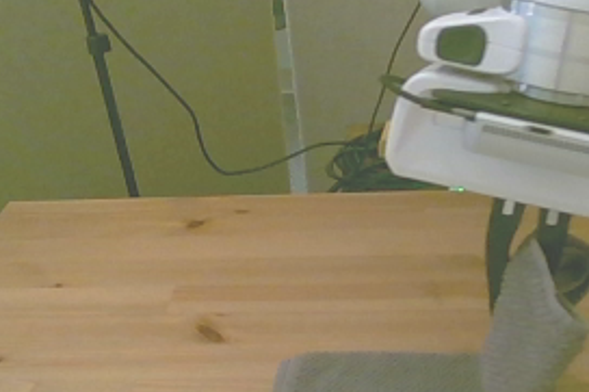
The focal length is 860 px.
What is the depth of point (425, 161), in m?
0.557
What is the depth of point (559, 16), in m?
0.477
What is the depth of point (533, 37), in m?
0.488
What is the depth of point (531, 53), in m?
0.491
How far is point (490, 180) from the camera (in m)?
0.549
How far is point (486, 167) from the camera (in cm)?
54.7
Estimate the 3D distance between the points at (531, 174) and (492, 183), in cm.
2.6
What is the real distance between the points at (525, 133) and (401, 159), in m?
0.082
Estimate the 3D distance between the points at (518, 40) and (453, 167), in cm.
9.6
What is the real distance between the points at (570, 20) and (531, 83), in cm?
4.1
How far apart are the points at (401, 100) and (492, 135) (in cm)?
6.2
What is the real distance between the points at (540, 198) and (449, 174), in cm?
6.0
